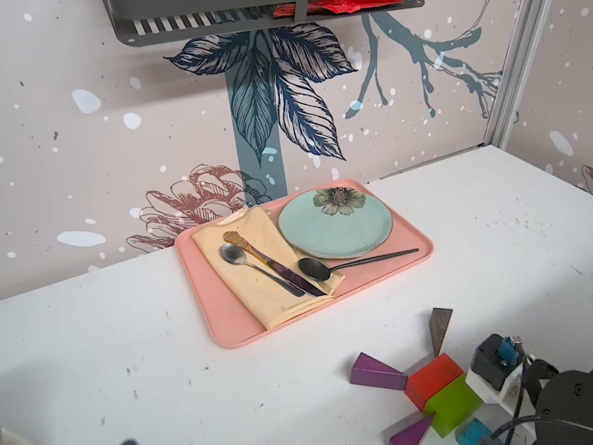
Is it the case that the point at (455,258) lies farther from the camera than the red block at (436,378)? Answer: yes
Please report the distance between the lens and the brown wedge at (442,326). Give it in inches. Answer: 17.9 inches
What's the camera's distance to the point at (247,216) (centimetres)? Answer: 66.8 centimetres
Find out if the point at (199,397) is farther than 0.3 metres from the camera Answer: yes
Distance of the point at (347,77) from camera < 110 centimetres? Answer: yes
